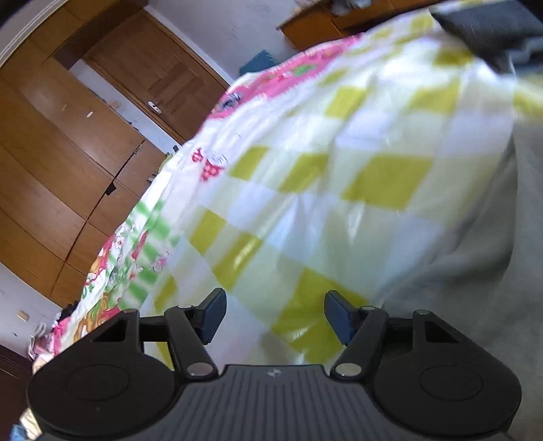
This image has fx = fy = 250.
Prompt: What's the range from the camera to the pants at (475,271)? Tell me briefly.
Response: Measured from the camera, the pants at (475,271) is 94 millimetres away.

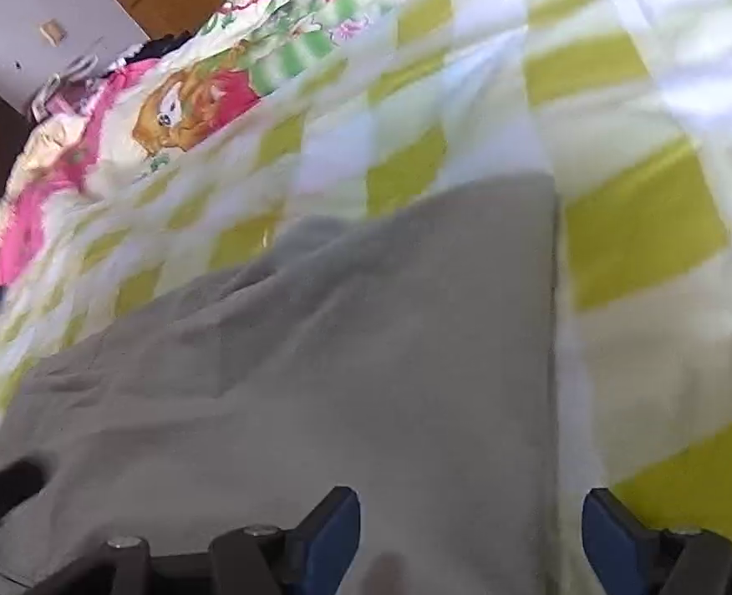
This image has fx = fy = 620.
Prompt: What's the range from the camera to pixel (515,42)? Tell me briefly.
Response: Measured from the camera, pixel (515,42) is 323 millimetres away.

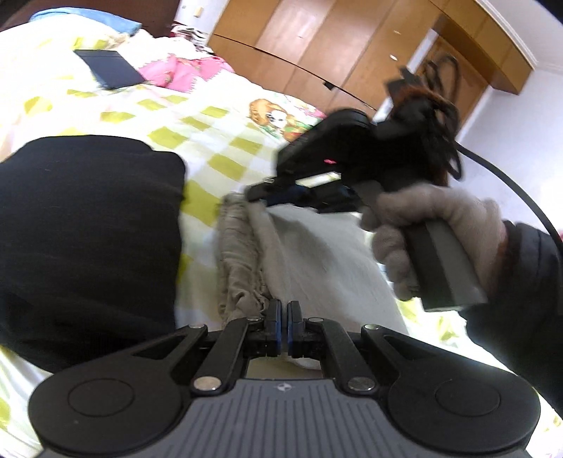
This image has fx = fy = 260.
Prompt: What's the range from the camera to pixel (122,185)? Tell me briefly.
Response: Measured from the camera, pixel (122,185) is 181 millimetres away.

